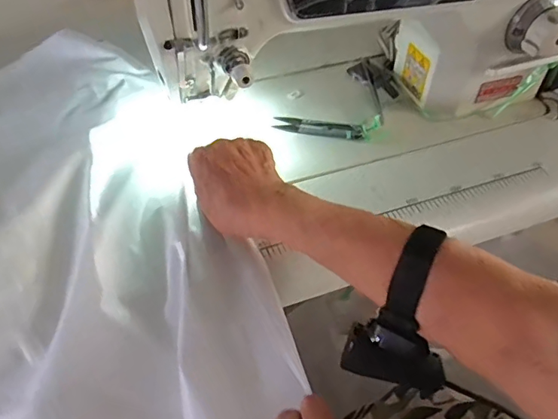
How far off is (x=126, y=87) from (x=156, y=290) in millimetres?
262

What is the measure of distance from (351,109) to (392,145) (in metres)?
0.069

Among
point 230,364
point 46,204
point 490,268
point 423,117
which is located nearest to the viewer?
point 490,268

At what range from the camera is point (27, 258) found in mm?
385

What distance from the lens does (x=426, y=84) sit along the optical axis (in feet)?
1.724

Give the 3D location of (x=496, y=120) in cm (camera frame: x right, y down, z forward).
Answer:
(24.1, -9.9, 54.0)

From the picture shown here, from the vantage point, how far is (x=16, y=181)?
43.2 cm

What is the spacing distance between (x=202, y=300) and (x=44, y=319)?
0.119 metres

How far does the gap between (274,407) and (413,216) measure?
0.711 ft

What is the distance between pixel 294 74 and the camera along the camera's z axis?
598 mm

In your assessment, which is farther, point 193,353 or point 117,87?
point 117,87

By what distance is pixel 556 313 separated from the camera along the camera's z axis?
0.282m

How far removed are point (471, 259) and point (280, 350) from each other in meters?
0.149

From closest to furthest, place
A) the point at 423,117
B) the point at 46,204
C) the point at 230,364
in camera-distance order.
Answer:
the point at 230,364, the point at 46,204, the point at 423,117

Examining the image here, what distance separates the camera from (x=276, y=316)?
1.245 ft

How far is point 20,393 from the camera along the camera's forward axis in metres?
0.354

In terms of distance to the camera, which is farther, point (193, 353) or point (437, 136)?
point (437, 136)

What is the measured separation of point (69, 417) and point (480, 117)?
491mm

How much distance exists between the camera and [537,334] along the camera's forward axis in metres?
0.285

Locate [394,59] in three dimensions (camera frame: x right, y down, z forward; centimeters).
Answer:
(14.0, -18.3, 58.9)

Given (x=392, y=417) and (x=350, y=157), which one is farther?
(x=392, y=417)

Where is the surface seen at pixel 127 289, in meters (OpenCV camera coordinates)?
(-0.122, 0.064, 0.393)

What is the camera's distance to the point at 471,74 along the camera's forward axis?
0.502 metres
